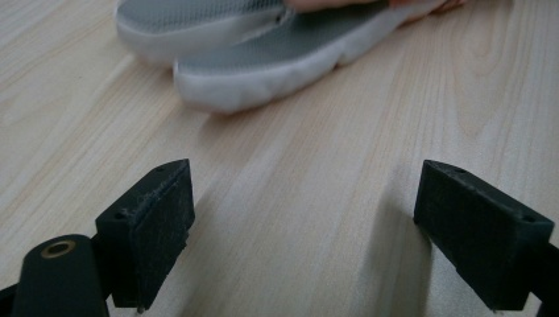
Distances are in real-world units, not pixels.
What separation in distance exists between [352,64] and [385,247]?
0.285ft

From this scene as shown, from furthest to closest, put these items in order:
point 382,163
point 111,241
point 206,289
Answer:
1. point 382,163
2. point 206,289
3. point 111,241

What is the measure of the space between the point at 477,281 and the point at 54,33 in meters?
0.207

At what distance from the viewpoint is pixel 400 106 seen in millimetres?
128

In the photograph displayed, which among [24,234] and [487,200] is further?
[24,234]

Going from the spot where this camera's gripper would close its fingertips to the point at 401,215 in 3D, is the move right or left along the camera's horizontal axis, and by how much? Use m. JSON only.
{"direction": "right", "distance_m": 0.035}

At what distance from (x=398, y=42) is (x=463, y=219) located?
0.356ft

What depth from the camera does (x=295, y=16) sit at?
121 mm

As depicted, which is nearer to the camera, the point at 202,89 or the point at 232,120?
the point at 202,89

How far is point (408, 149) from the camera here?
117 millimetres

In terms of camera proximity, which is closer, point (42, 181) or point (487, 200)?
point (487, 200)

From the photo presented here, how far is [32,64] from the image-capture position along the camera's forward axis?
0.455ft

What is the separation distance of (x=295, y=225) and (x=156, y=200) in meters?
0.052

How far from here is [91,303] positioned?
0.143 ft

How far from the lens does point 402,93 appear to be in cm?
13.1

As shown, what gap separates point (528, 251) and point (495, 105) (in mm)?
96

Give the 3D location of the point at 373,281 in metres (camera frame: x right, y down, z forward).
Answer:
(0.031, 0.041, 0.094)

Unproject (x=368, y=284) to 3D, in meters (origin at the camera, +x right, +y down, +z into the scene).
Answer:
(0.029, 0.041, 0.094)

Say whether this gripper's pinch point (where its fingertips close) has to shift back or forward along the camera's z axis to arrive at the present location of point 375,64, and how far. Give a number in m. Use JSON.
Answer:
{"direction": "forward", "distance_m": 0.027}

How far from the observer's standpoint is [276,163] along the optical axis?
0.114 metres

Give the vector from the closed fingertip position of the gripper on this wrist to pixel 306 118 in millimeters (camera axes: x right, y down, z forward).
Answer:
(2, -25, 11)

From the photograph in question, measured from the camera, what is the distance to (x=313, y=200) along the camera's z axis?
107 millimetres

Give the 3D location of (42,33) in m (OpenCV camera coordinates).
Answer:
(-0.124, -0.066, 0.149)

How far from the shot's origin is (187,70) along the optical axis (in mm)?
98

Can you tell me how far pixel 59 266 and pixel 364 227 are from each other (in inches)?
3.42

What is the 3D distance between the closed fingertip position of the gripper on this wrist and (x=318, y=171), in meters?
0.006

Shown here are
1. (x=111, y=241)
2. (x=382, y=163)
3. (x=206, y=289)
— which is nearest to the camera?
(x=111, y=241)
